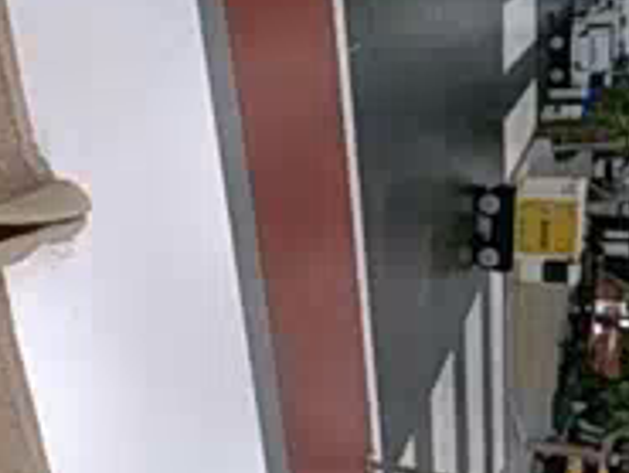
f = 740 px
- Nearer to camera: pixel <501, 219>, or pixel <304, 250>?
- Pixel <304, 250>, by the look of it.
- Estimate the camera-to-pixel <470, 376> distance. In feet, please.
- I'd estimate 18.0 feet.
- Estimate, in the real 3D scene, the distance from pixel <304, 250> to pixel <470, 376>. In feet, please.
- My estimate is 10.4 feet.
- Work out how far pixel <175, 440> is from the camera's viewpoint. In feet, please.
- 1.3 feet, roughly.
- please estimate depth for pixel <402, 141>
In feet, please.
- Pixel <402, 141> sits about 12.4 feet away.
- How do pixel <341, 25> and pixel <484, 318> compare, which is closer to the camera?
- Pixel <341, 25>, I think.
